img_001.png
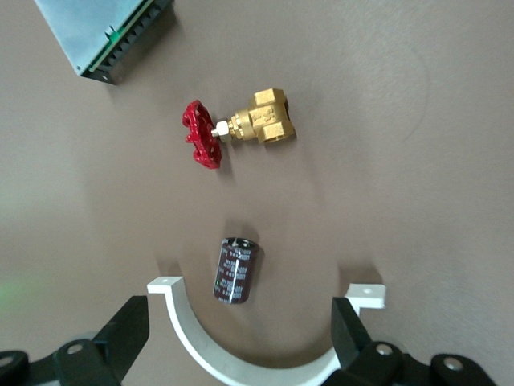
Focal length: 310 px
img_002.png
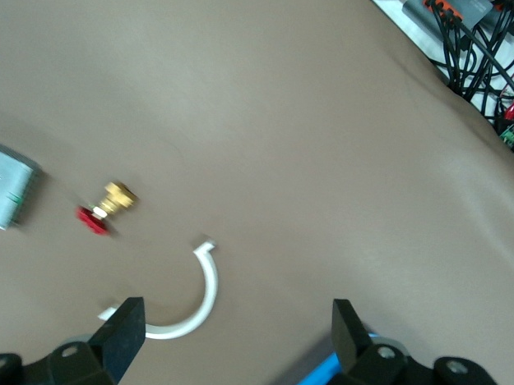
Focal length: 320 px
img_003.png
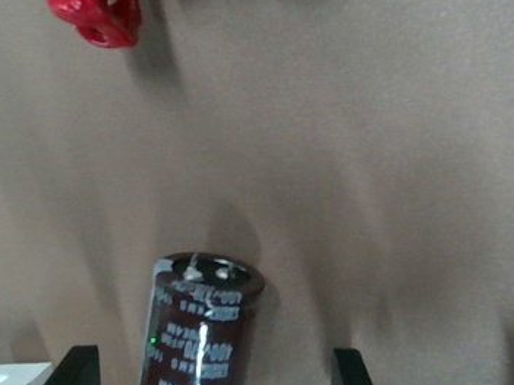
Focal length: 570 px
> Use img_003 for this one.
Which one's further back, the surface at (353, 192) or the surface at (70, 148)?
surface at (70, 148)
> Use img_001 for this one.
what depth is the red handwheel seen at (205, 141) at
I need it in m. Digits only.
0.223
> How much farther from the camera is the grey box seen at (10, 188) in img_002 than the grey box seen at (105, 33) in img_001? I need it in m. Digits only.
0.200
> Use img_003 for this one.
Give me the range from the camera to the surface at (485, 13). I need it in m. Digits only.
0.135
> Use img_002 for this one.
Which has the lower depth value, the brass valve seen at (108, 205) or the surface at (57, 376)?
surface at (57, 376)
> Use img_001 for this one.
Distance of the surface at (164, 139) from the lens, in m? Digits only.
0.280
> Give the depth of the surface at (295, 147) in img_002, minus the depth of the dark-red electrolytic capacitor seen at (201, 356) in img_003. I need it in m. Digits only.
0.327
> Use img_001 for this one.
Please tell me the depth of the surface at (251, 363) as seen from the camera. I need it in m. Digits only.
0.279
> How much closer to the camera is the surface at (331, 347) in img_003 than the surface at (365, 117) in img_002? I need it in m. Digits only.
0.307
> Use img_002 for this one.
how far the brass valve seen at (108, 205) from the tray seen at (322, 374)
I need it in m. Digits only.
0.397
